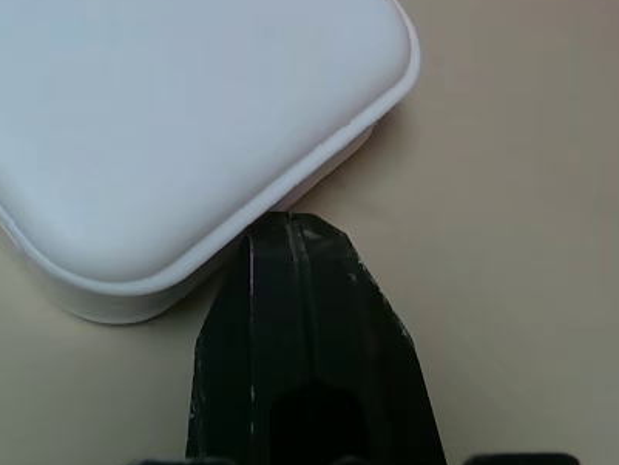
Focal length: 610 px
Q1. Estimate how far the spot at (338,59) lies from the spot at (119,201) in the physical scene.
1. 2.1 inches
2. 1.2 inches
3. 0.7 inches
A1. 1

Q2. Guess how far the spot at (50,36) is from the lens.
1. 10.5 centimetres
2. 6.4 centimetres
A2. 1

